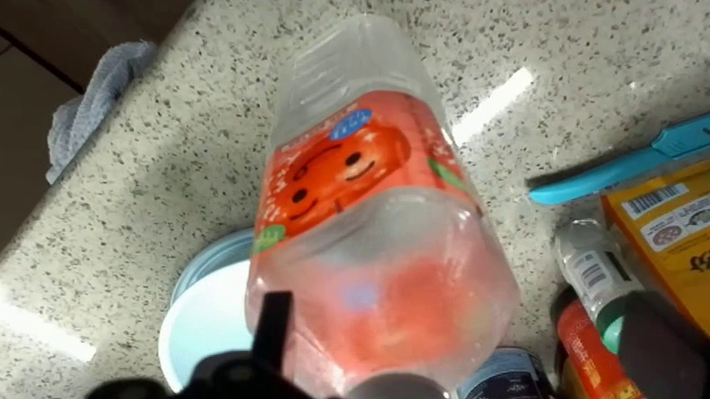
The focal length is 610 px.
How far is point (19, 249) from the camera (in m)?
0.473
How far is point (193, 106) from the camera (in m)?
0.412
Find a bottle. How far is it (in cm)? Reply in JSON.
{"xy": [597, 274], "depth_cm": 42.7}
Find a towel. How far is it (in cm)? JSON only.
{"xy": [78, 115], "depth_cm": 49.9}
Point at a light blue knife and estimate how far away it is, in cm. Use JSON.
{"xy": [693, 135], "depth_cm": 43.6}
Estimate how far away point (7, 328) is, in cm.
51.7
